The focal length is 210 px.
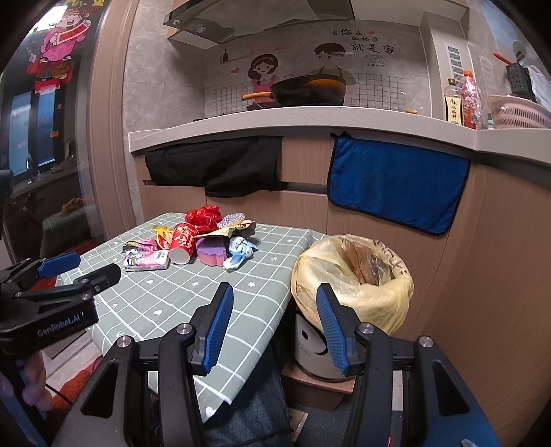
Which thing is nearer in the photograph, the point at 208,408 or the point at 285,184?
the point at 208,408

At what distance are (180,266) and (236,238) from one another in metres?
0.14

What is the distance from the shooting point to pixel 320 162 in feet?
1.75

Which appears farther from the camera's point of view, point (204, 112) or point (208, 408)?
point (204, 112)

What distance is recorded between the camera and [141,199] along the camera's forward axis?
94.9 centimetres

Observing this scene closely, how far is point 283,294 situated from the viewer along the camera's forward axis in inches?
14.46

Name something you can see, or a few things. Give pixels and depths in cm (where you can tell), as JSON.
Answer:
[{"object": "tissue pack", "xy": [147, 260], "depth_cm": 41.2}, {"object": "cup", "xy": [182, 241], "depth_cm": 43.5}, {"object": "pink basket", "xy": [517, 113]}, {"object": "yellow bag", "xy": [355, 272], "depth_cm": 44.0}]

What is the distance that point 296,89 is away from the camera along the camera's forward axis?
64.2 centimetres

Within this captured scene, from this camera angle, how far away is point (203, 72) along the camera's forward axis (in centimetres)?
108.9

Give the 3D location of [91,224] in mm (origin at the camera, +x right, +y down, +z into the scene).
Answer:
(-1316, -64, 1105)

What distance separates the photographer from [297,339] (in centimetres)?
41.8

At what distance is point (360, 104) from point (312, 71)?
1.023 feet

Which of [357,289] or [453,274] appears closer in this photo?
[357,289]

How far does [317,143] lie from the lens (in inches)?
20.30

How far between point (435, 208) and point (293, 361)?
1.798ft

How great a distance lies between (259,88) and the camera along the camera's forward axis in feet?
3.38

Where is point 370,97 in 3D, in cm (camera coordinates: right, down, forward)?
(47.8, -67.6, 81.7)

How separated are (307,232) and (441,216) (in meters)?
0.39
